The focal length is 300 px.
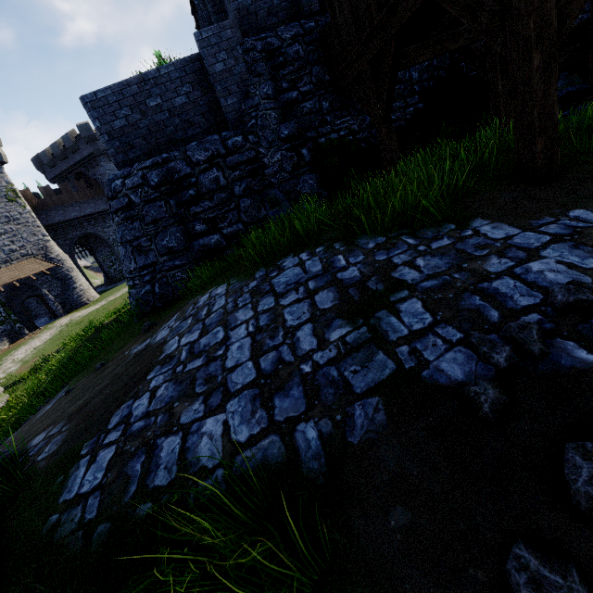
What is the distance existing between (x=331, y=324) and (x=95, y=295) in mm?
35620

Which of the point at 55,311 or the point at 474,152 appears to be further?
the point at 55,311

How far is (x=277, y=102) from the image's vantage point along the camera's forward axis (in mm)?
8141

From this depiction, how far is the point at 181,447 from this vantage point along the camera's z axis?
7.11 ft

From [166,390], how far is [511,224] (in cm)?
371

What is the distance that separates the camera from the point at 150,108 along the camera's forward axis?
26.0 feet

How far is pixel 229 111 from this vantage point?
26.3 feet

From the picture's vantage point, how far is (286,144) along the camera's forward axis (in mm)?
8180

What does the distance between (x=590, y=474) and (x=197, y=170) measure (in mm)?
8735

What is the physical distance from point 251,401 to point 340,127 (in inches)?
340

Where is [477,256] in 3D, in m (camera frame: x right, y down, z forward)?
(1.60, -0.36, 2.62)

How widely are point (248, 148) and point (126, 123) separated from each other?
131 inches

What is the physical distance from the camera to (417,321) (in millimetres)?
2268

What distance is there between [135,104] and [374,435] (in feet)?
31.8

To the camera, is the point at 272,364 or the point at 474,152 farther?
the point at 474,152

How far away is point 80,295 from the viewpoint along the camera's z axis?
29.4 metres

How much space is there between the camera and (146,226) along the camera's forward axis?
7.62 metres

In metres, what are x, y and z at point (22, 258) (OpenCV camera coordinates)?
(-24.41, -3.43, 26.44)

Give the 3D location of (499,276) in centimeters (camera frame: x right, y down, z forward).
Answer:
(159, -16, 232)

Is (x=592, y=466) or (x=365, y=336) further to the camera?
(x=365, y=336)

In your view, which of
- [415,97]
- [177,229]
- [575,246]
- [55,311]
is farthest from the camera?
[55,311]

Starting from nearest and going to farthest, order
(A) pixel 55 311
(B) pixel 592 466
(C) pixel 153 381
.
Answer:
1. (B) pixel 592 466
2. (C) pixel 153 381
3. (A) pixel 55 311

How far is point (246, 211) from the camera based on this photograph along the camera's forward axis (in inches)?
324
